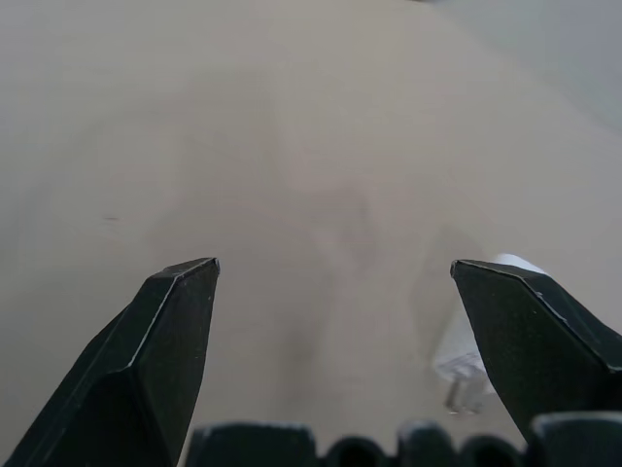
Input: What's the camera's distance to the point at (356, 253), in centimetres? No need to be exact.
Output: 19
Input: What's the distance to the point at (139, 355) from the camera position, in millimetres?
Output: 60
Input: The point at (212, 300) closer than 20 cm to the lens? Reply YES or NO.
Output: YES
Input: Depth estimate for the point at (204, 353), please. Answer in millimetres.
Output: 91
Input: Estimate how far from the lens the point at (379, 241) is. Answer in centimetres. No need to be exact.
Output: 19
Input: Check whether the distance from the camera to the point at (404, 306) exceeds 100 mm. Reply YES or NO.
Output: YES
